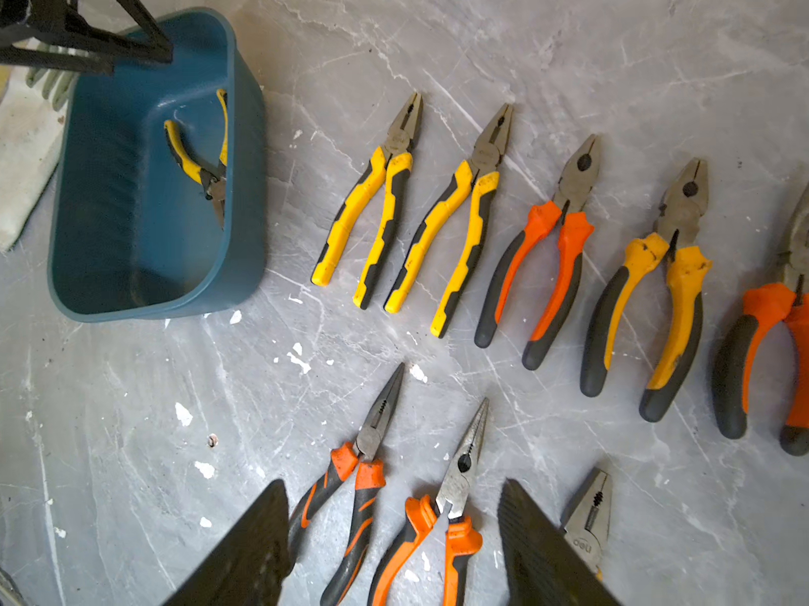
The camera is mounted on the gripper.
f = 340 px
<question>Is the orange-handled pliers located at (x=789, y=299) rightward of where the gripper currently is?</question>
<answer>Yes</answer>
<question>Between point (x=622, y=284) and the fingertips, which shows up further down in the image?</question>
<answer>The fingertips</answer>
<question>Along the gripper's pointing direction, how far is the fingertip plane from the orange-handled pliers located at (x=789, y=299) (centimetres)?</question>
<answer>12cm</answer>
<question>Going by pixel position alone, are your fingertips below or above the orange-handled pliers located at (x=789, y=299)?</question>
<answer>Below</answer>
